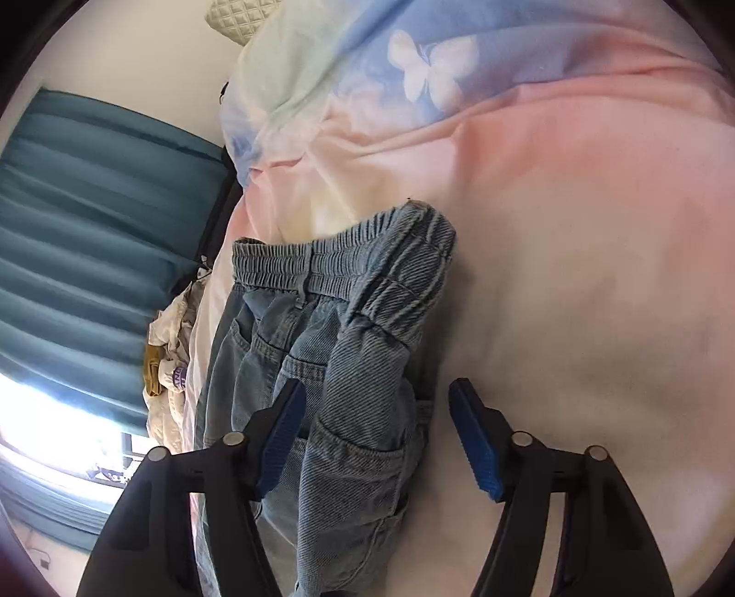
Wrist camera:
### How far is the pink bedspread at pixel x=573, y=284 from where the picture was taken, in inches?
3.3 inches.

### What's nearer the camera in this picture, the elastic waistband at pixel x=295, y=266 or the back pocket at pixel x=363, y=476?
The back pocket.

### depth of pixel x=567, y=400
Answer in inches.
3.0 inches.

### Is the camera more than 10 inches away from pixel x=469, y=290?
No.

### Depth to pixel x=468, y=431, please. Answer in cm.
8.6 centimetres.

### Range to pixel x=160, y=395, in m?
1.012 metres.

